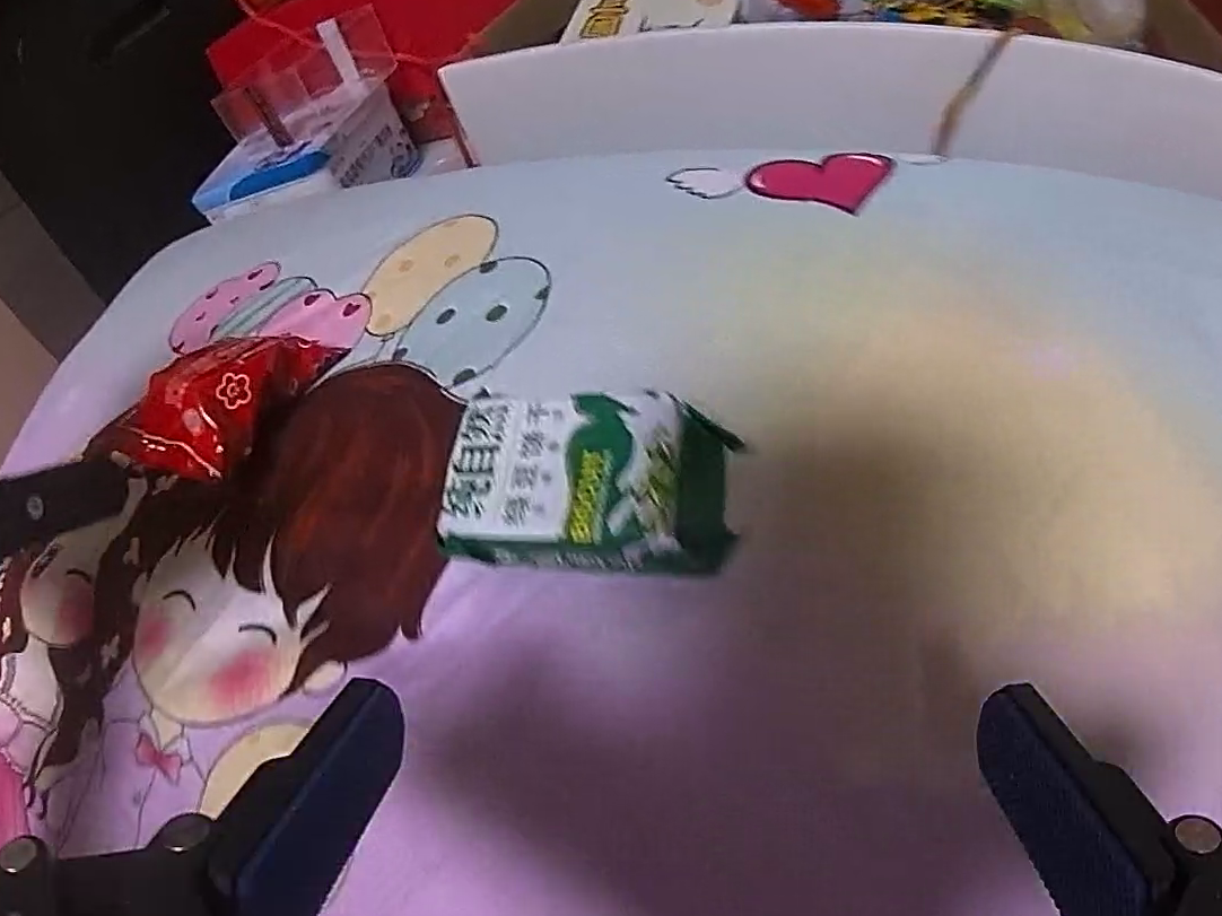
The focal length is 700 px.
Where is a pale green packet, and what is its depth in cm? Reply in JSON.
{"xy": [605, 482], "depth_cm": 16.2}
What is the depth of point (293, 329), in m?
0.261
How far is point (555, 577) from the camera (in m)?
0.177
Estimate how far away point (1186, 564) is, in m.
0.143
